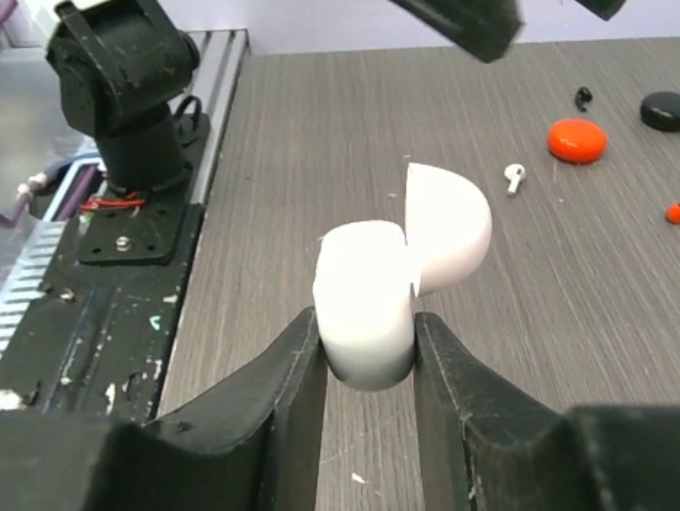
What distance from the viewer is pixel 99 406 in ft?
1.12

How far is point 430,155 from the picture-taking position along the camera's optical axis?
50.4 centimetres

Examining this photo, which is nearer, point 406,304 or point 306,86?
point 406,304

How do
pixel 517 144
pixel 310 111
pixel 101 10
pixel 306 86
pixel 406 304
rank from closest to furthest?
pixel 406 304, pixel 101 10, pixel 517 144, pixel 310 111, pixel 306 86

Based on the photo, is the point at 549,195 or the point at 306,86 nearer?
the point at 549,195

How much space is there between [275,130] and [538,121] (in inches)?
9.80

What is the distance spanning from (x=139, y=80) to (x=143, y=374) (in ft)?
0.63

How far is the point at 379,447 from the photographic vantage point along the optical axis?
0.31m

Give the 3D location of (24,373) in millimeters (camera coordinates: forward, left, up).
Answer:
(360, 192, -72)

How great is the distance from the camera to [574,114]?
1.761 feet

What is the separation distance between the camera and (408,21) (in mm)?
684

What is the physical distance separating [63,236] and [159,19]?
17.8cm

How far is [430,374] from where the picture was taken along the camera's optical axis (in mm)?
97

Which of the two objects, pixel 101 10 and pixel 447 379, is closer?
pixel 447 379

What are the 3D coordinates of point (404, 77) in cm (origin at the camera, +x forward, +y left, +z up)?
(60.8, -6.9, 19.0)

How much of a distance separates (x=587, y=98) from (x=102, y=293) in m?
0.47

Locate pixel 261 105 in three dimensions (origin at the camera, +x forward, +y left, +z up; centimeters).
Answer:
(58.5, 7.9, 15.2)

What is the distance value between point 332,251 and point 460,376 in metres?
0.04

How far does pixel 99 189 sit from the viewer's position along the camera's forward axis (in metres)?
0.50

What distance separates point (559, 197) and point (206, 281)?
0.28 meters

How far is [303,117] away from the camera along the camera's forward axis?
0.56 metres

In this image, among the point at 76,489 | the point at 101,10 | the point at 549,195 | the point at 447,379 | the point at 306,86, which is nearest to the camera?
the point at 76,489

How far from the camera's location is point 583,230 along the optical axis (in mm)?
420
